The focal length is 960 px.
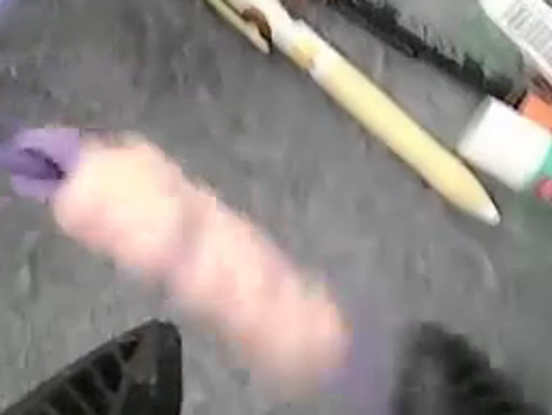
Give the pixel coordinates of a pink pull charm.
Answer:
[200, 264]

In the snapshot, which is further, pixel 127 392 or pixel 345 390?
pixel 345 390

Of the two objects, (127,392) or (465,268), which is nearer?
(127,392)

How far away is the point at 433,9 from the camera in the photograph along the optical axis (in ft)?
1.007

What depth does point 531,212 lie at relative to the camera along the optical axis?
30.0cm

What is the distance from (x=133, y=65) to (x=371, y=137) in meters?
0.076

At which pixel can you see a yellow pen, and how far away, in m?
(345,101), 0.291 m

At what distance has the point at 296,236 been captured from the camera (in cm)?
28.9

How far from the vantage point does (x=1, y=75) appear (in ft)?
0.940

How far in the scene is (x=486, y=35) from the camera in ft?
1.010

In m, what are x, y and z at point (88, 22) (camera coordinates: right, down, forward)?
(-0.057, -0.056, 0.293)

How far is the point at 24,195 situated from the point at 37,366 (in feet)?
0.164

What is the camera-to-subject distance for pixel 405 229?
11.59 inches

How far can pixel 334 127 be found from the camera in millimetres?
297

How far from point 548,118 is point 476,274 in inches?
2.07

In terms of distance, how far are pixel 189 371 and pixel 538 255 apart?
112mm

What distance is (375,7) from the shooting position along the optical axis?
0.984 feet

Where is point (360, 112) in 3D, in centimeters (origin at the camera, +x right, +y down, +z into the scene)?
(2.6, -2.9, 29.1)
